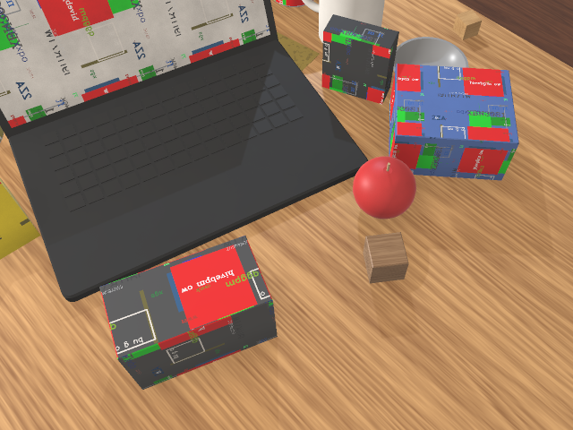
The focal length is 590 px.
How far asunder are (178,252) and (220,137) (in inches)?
5.59

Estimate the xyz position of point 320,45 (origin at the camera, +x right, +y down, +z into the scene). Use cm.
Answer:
(4.3, -21.1, 72.9)

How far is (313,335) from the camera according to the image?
0.53 m

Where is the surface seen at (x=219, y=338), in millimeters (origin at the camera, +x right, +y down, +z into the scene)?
(-54, 100, 480)

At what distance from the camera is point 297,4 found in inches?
29.98

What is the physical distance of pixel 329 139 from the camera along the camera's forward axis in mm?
632

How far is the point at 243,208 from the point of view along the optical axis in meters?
0.59

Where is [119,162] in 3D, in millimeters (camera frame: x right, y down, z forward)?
(-175, -55, 623)

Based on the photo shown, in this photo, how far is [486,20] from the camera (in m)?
0.75

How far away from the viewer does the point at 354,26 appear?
0.62 meters

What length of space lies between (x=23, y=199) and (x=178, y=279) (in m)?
0.24

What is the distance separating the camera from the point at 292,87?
0.68 metres

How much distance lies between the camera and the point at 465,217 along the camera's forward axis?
0.59 metres

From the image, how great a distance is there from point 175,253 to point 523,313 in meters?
0.33

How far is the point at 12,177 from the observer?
632 mm
